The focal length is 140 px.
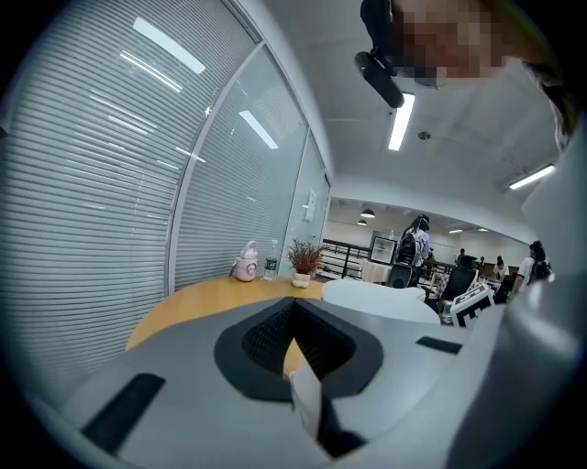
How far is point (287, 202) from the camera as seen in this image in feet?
4.443

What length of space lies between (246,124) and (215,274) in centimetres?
91.0

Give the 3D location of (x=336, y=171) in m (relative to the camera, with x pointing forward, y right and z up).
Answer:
(3.323, 1.103, 1.576)

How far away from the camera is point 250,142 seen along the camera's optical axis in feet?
2.472

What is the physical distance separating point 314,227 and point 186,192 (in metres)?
2.129

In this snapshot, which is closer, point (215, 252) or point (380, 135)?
point (215, 252)

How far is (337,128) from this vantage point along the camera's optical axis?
8.365 ft

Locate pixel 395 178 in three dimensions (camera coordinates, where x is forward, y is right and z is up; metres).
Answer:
(2.801, 2.496, 1.332)

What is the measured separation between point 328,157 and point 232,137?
233.5 cm

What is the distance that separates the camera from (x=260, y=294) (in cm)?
55.7

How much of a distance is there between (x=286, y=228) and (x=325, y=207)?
73.27 inches

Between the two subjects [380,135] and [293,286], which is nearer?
[293,286]

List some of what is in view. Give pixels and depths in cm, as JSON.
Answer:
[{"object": "kettle", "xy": [246, 264], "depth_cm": 63.7}]

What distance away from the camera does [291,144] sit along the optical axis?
1.181 metres

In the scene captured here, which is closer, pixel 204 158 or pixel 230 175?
pixel 204 158

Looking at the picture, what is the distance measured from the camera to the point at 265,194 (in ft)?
3.332

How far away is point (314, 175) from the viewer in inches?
75.86

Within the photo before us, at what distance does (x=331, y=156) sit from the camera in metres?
2.690
